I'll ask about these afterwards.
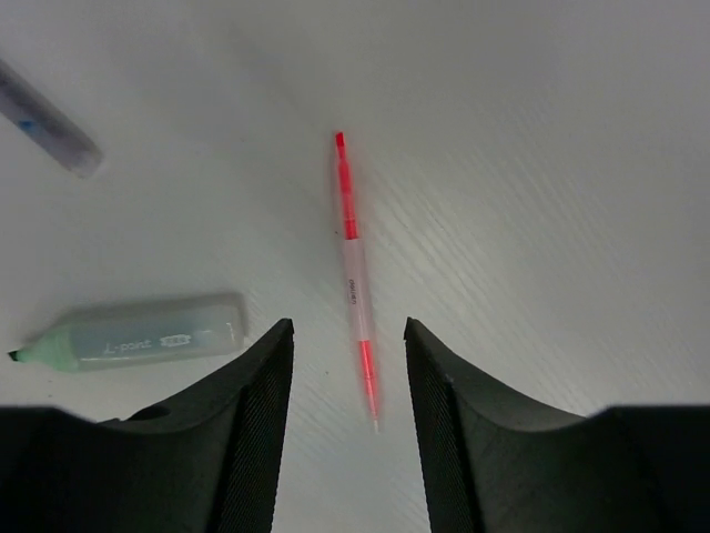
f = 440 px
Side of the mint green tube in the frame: left.
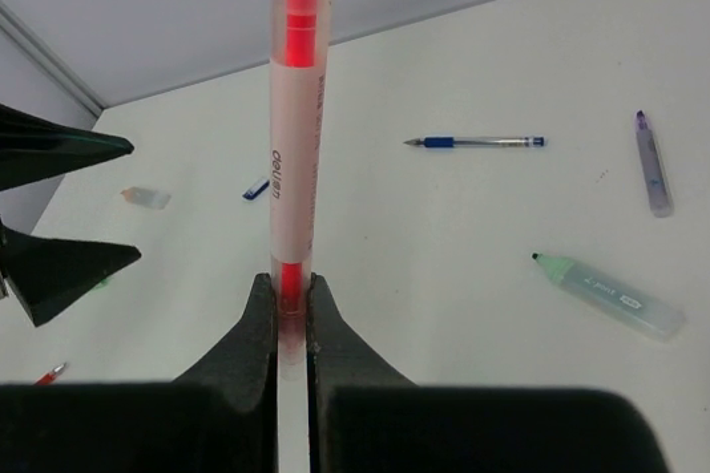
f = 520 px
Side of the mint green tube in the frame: right.
